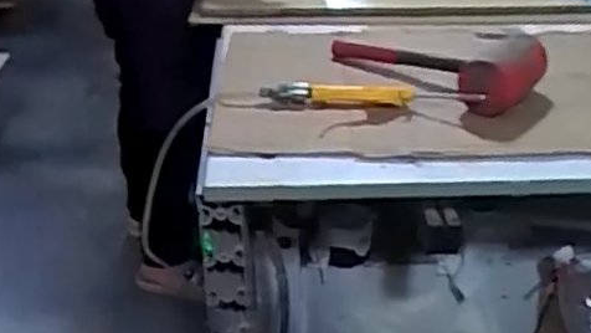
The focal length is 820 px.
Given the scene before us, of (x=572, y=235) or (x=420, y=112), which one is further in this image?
(x=572, y=235)

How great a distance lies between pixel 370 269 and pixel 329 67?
0.35 m

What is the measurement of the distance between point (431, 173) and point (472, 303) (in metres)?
0.53

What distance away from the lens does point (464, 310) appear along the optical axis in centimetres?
140.4

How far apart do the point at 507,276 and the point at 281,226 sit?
1.355 ft

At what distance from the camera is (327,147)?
0.96 meters

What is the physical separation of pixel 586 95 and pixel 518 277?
42.2 cm

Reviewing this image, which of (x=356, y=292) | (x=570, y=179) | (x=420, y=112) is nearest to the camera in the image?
(x=570, y=179)

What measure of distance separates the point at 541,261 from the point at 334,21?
0.55 m

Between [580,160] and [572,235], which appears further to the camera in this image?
[572,235]

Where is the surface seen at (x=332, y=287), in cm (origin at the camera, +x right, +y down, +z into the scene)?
(6.3, 20.9, 139.7)

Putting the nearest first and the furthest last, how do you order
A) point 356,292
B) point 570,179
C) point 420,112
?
point 570,179
point 420,112
point 356,292

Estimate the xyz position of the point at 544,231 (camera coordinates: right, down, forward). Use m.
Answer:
(0.439, 0.114, 1.412)

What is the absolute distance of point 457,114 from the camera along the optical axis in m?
1.07

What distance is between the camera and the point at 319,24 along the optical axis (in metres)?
1.44

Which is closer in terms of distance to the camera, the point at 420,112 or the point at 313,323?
the point at 420,112

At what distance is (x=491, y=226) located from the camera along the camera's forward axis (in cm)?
137.5

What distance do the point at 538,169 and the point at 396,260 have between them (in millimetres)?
484

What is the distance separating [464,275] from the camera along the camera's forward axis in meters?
1.38

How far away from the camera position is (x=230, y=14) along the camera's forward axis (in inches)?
54.48

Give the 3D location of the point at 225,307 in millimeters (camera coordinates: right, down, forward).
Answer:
(-91, 183, 1055)

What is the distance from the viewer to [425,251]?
52.94 inches

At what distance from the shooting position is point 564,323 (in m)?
1.27
